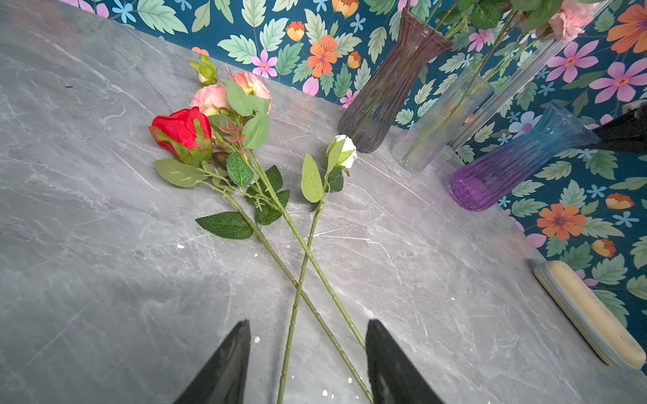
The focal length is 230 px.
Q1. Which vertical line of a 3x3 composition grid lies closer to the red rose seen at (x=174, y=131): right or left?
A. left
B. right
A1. A. left

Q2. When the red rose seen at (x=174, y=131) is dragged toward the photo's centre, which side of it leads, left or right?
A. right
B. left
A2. A. right

